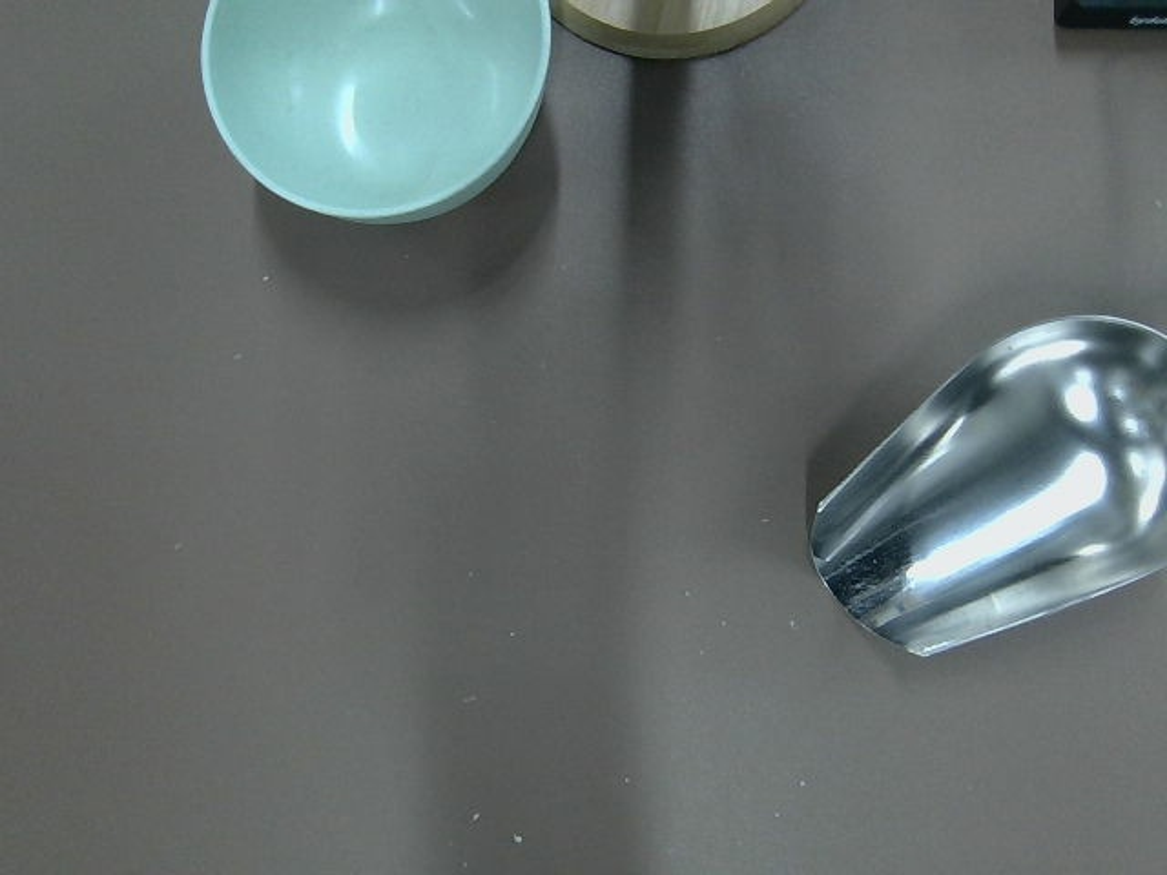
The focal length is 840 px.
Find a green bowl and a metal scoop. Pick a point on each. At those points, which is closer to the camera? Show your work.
Green bowl: pixel (374, 110), depth ≈ 36.5 cm
Metal scoop: pixel (1007, 505), depth ≈ 31.0 cm
Comparison: 31.0 < 36.5
Closer: metal scoop
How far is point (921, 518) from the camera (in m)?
0.317
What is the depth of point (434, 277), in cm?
36.4
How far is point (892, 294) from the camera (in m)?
0.345
